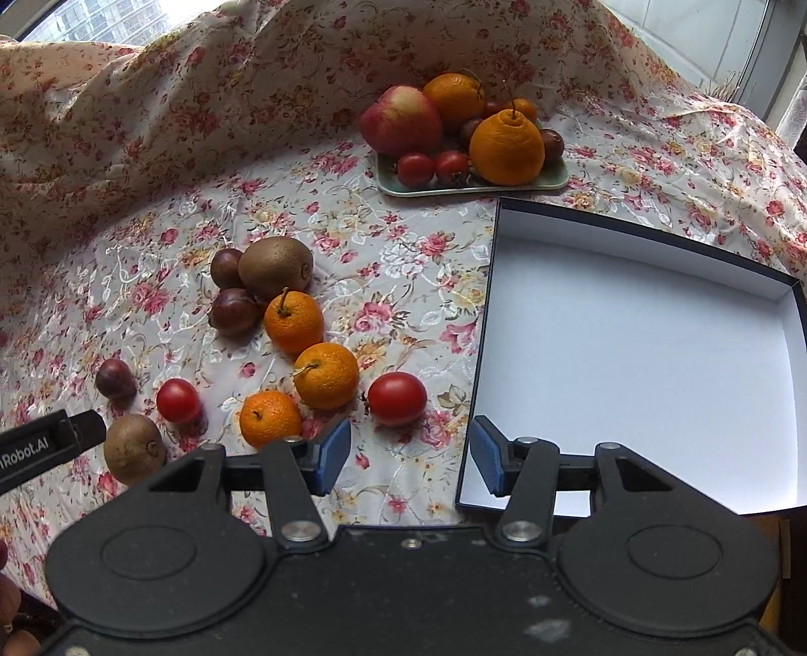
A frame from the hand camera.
- Pulling a string tight with the apple near 402,121 as the anchor and the kiwi near 276,263 as the far end, which way does it stretch in the image, left or right?
- left
- Suppose a gust pushed the kiwi near 276,263 rightward in the camera's view. Would that bring it nearer to the apple near 402,121 side to side?
- yes
